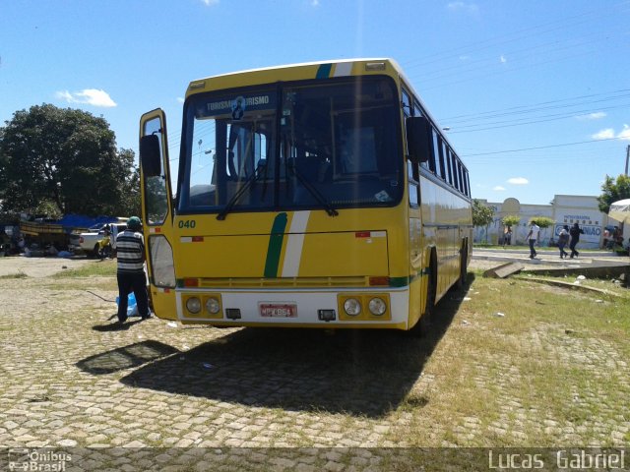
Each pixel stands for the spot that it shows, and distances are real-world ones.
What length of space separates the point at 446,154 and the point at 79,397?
7.56 metres

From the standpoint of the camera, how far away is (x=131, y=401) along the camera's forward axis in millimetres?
4934

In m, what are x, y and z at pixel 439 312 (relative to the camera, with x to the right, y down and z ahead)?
(2.34, 1.43, 10.25)

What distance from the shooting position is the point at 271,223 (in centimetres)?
573

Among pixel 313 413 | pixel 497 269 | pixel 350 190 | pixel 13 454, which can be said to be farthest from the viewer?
pixel 497 269

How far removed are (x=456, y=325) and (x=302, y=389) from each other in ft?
13.7

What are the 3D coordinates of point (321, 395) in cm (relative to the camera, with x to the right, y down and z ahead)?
(6, 150, 512)

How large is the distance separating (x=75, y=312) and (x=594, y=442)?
906 centimetres

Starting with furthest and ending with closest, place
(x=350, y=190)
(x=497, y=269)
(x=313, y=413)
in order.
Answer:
1. (x=497, y=269)
2. (x=350, y=190)
3. (x=313, y=413)

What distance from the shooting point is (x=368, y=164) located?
224 inches

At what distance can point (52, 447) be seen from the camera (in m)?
3.86

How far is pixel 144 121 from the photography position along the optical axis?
6582mm

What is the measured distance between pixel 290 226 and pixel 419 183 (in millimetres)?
1675

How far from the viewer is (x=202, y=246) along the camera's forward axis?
19.8 feet

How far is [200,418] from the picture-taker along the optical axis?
4512 millimetres

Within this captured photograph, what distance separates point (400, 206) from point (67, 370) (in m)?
4.03

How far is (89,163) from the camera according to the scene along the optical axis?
125 feet

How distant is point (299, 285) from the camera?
5691 mm

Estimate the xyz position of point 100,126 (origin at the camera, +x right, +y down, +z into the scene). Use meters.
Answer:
(-15.85, -8.13, 40.38)

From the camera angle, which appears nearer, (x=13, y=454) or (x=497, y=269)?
(x=13, y=454)

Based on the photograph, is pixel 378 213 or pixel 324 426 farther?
pixel 378 213

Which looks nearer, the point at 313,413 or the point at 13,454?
the point at 13,454

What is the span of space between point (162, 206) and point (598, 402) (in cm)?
498
